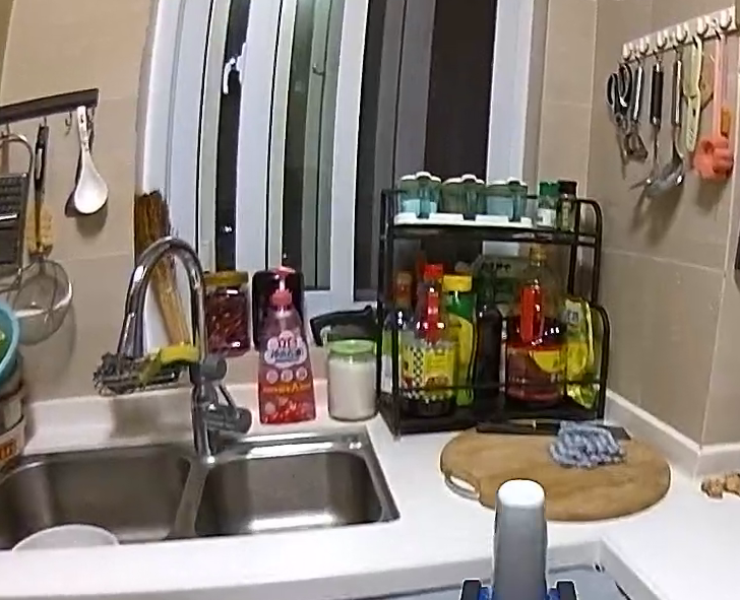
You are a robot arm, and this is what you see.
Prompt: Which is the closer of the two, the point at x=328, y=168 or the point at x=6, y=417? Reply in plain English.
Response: Looks like the point at x=6, y=417.

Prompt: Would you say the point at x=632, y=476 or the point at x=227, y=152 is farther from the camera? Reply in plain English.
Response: Farther: the point at x=227, y=152

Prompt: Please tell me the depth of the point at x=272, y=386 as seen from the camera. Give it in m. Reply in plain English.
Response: The point at x=272, y=386 sits about 1.131 metres away.

